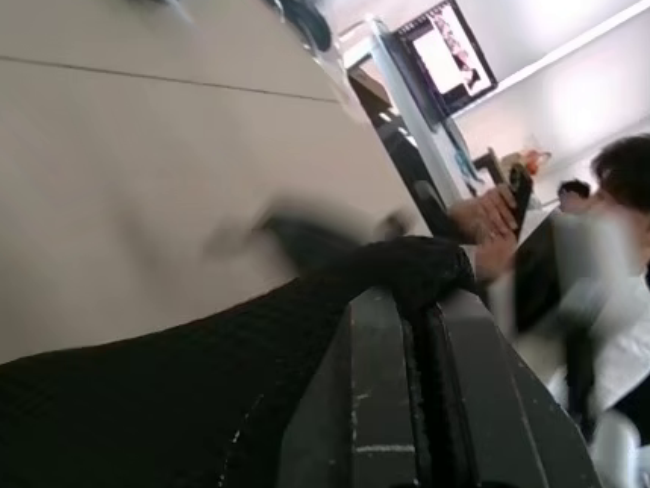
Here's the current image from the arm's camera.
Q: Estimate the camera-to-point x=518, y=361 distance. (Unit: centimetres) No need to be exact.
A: The camera is 7 centimeters from point x=518, y=361.
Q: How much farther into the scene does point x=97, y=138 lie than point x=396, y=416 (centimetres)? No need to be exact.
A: It's 19 centimeters deeper.
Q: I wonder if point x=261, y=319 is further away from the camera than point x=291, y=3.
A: no
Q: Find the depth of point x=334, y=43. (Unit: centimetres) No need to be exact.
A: Roughly 70 centimeters from the viewpoint.
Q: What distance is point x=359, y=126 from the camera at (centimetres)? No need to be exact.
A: Point x=359, y=126 sits about 70 centimeters away.
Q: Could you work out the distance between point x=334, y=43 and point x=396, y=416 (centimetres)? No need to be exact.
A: My estimate is 68 centimeters.
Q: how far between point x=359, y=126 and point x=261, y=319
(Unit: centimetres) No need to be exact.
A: Roughly 61 centimeters in a straight line.
